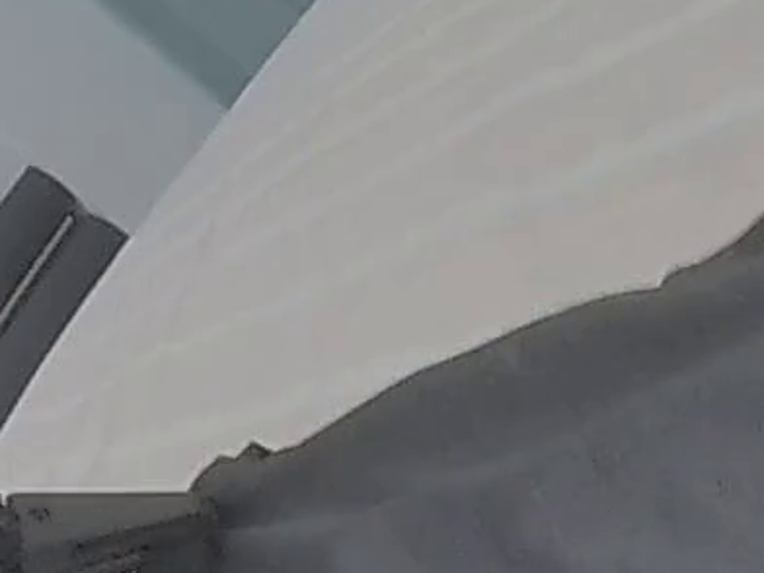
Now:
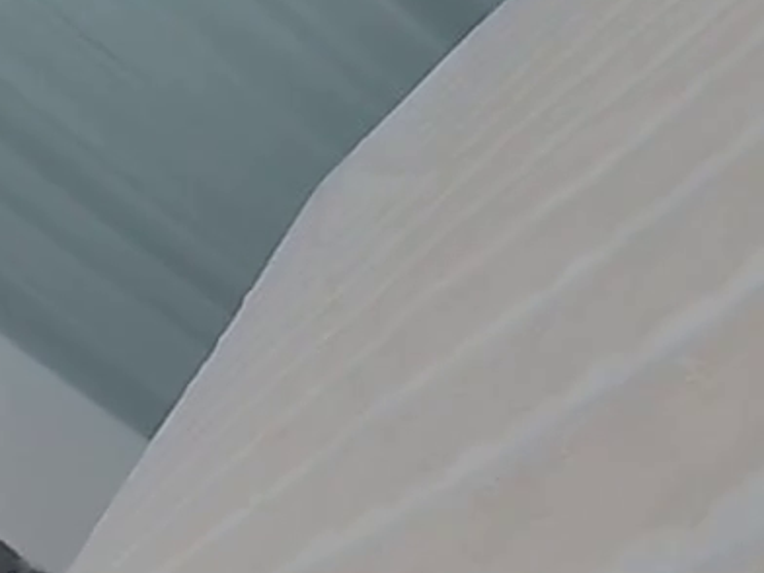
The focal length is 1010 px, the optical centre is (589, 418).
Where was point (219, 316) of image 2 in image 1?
out of view
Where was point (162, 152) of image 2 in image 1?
out of view
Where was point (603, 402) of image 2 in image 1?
out of view
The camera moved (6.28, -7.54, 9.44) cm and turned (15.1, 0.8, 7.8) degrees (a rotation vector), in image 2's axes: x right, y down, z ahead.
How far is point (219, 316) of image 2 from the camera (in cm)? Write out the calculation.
Same point in image 1: out of view, so can't triangulate
Estimated depth ~ 217.2 cm
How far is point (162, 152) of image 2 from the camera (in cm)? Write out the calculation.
Same point in image 1: out of view, so can't triangulate
Estimated depth ~ 187.6 cm
